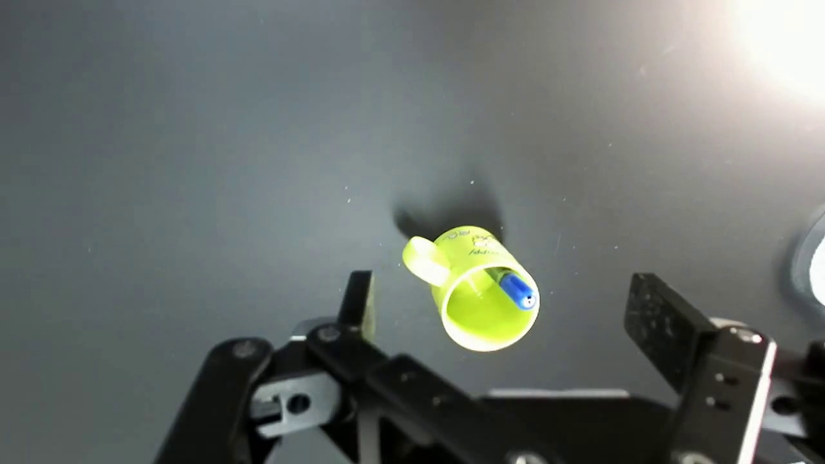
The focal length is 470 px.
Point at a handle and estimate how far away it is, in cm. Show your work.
Location: (425, 258)
Opposite edges: (406, 245), (448, 277)
Apparent span = sqrt((448 - 406)^2 + (277 - 245)^2) = 53 px
Real span: about 4.7 cm
Distance from the camera = focal length * real span / apparent span = 470 * 4.7 / 53 = 41.7 cm
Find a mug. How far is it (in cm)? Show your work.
Location: (485, 321)
Opposite edges: (445, 233), (513, 343)
Apparent span = sqrt((513 - 445)^2 + (343 - 233)^2) = 129 px
Real span: about 12.1 cm
Distance from the camera = focal length * real span / apparent span = 470 * 12.1 / 129 = 44.1 cm
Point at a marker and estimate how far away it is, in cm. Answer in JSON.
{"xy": [514, 285], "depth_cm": 37.2}
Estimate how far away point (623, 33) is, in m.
0.433
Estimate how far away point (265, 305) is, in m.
0.474
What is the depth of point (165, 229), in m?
0.429
